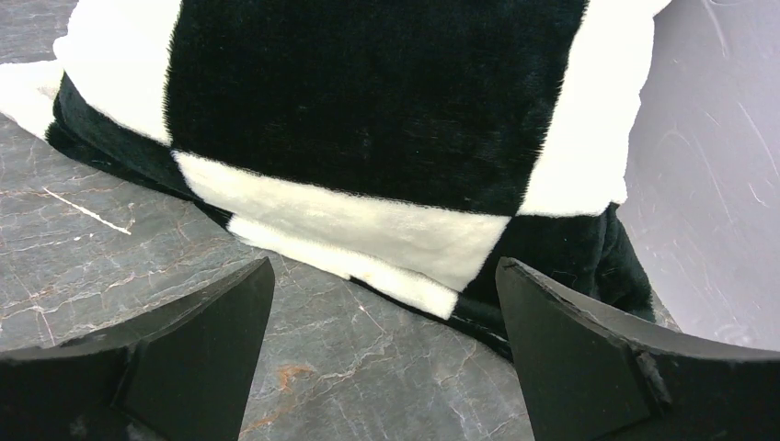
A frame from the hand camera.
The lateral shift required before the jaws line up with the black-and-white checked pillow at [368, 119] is 0.7 centimetres left.
